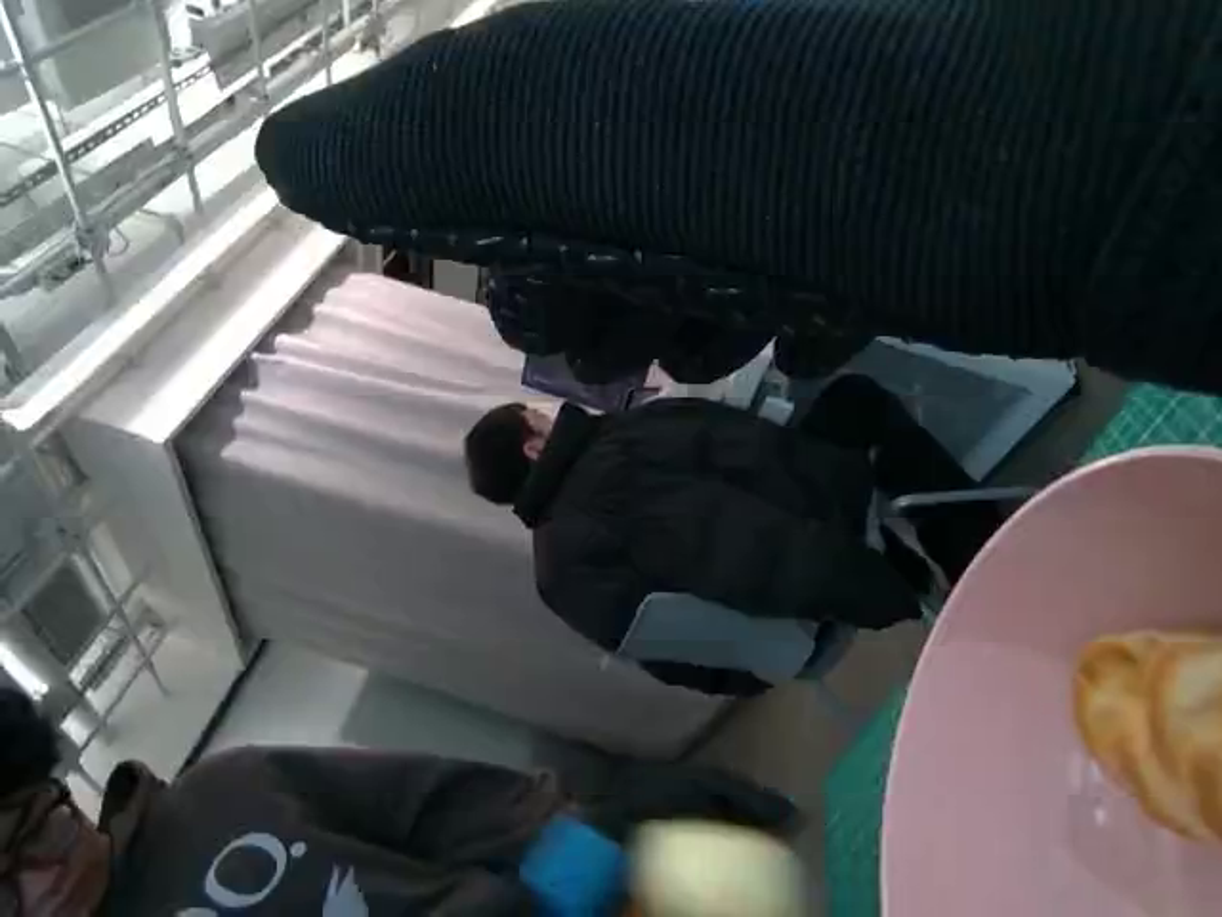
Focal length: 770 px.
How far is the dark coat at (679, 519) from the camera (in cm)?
128.4
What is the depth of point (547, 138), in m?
0.07
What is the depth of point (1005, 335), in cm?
6.7
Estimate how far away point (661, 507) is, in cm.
120.2
